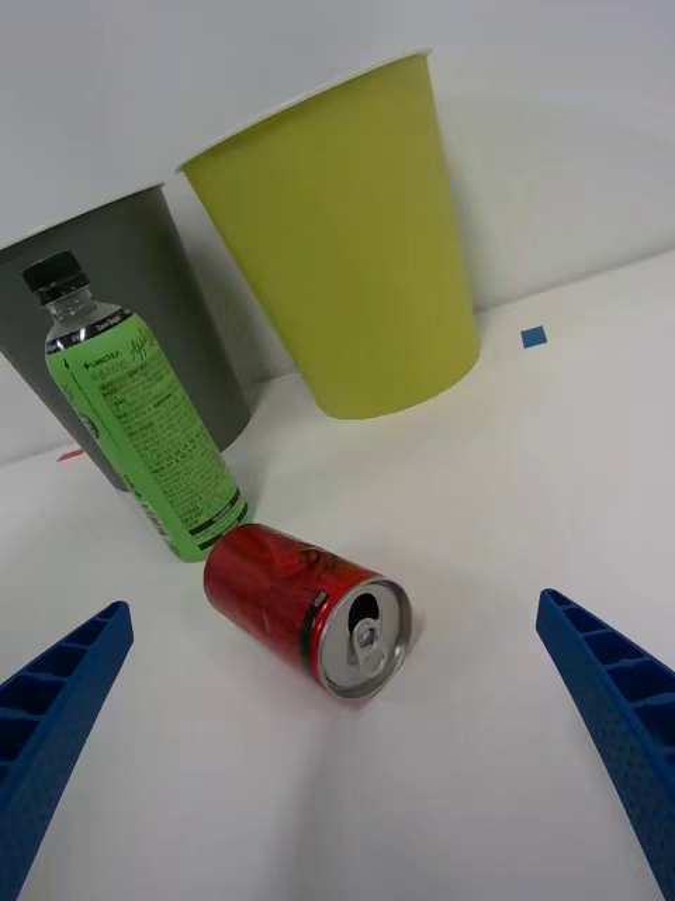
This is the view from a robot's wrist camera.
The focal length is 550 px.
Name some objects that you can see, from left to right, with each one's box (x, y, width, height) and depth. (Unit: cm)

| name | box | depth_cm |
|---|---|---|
| gray bin | [0, 184, 249, 305] | 42.9 |
| green bottle | [24, 252, 224, 310] | 31.3 |
| yellow bin | [180, 51, 298, 367] | 36.8 |
| red soda can | [204, 524, 208, 174] | 22.3 |

